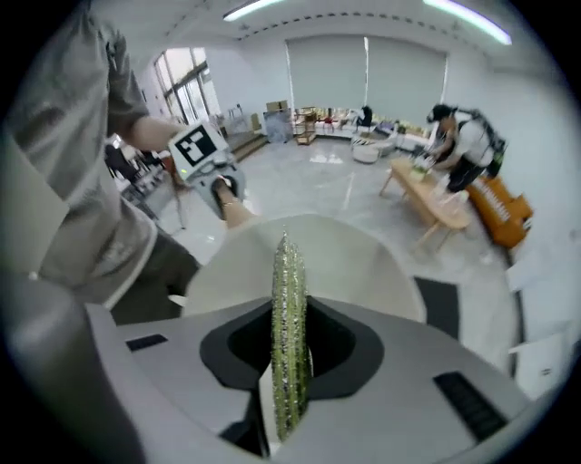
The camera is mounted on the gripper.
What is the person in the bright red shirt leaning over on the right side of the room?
A wooden table, but the shirt is white
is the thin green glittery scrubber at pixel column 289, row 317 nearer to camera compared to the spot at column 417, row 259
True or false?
true
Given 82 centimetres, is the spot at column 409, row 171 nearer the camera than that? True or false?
false
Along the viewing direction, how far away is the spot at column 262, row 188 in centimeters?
197.8 centimetres
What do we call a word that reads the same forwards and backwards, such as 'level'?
A word that reads the same in both directions is called a palindrome.
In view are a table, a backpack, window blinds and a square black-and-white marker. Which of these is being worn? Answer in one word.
Backpack
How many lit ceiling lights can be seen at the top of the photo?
Two lights
